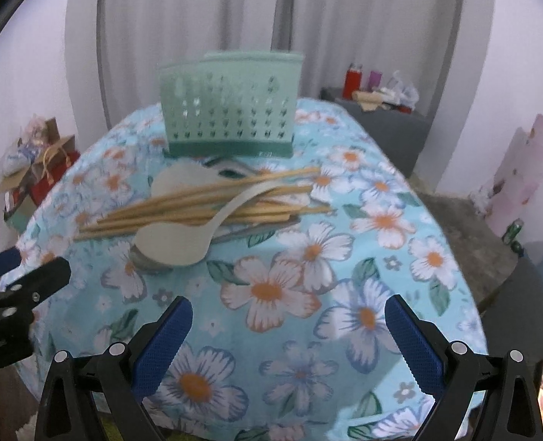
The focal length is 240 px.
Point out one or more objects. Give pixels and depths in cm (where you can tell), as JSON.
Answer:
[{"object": "flowered tablecloth", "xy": [283, 288], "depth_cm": 17.1}, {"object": "pink roll", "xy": [522, 173]}, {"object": "green perforated utensil basket", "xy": [230, 108], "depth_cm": 26.6}]

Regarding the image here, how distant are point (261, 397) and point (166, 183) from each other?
0.21 m

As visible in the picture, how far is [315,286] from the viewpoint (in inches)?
6.78

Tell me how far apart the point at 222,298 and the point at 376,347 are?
0.377ft

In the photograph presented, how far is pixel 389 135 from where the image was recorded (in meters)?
1.03

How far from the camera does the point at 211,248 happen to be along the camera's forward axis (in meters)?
0.20

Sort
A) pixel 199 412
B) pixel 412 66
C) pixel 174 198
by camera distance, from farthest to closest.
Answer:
pixel 412 66, pixel 174 198, pixel 199 412

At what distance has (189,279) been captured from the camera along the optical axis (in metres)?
0.17

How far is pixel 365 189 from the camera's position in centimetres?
25.6

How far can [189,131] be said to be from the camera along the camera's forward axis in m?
0.28

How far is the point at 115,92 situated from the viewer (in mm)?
1038

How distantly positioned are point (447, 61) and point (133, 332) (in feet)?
4.98

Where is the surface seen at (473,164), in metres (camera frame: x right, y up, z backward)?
(1.088, 0.331, -0.934)

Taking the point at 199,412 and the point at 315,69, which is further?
the point at 315,69

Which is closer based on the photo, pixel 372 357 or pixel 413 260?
pixel 372 357

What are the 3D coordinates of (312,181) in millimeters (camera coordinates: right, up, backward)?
(46, 45, -265)

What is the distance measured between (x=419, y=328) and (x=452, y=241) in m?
1.10

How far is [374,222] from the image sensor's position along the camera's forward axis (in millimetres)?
220
